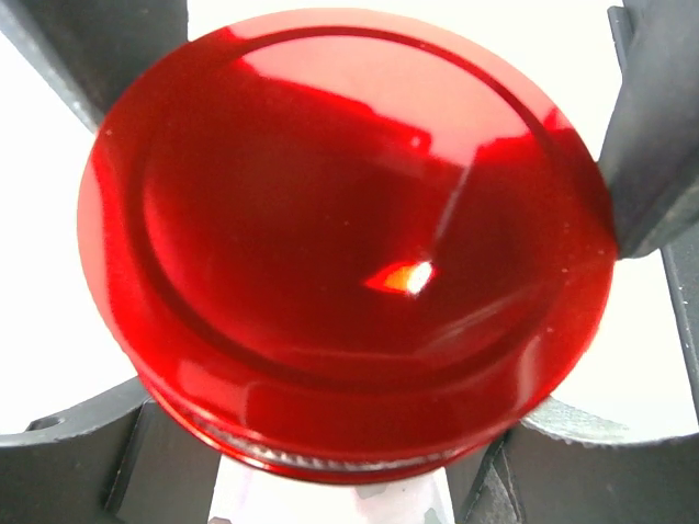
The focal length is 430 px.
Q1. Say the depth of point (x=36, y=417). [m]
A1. 0.147

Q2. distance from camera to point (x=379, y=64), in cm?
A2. 5.9

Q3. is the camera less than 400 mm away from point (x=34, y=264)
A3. yes

